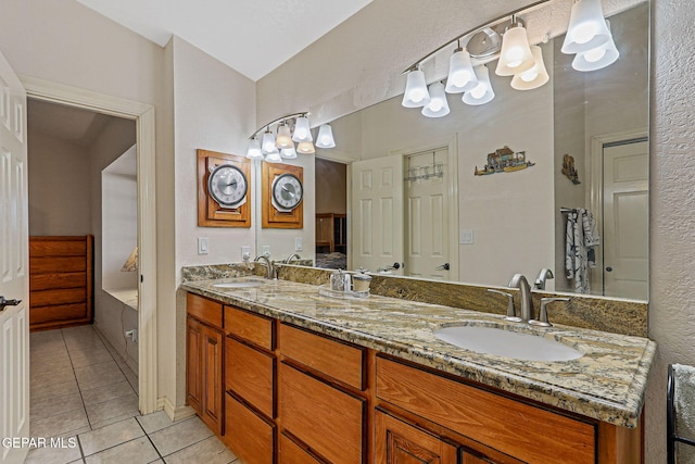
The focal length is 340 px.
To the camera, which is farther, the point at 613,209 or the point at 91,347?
the point at 91,347

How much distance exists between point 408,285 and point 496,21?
3.82 ft

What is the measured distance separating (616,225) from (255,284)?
195cm

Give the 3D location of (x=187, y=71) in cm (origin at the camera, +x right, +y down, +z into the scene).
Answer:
(-110, -110, 232)

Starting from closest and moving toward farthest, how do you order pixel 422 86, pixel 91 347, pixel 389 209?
pixel 422 86, pixel 389 209, pixel 91 347

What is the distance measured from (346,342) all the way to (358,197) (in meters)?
1.06

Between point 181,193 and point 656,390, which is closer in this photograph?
point 656,390

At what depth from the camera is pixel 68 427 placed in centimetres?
207

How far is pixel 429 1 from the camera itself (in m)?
1.57

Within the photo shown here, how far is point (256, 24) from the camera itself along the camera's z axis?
6.99 feet

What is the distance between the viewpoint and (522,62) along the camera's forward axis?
1.28 m

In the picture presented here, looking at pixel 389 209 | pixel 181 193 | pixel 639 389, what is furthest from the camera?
pixel 181 193

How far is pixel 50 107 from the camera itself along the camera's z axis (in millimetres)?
3469

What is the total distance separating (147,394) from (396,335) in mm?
2109

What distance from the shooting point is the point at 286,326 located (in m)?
1.40

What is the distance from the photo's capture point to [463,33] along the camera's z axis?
4.75ft

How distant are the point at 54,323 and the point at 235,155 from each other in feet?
12.4

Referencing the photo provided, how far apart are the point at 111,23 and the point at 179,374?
7.70 ft

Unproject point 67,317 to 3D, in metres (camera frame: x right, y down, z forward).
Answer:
(-3.63, 1.11, 4.39)

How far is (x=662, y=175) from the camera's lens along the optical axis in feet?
3.27

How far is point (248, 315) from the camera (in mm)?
1630

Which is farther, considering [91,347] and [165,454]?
[91,347]

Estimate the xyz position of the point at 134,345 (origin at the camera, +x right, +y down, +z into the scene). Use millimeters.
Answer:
(-1832, 969, 2908)
